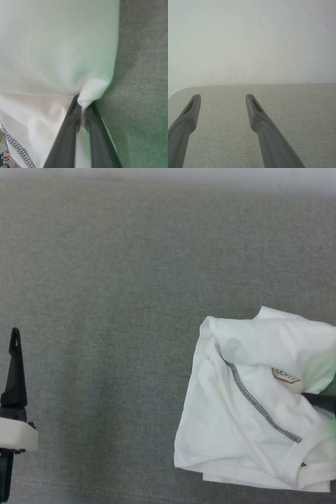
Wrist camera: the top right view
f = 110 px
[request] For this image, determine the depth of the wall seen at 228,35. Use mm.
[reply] 531 millimetres
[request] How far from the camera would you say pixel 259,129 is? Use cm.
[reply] 8.7 centimetres
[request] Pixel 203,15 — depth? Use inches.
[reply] 18.8 inches
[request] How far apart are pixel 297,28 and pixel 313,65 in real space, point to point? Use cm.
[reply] 21.0 centimetres
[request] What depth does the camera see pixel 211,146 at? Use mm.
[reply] 243 millimetres
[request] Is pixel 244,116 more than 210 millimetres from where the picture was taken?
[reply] yes
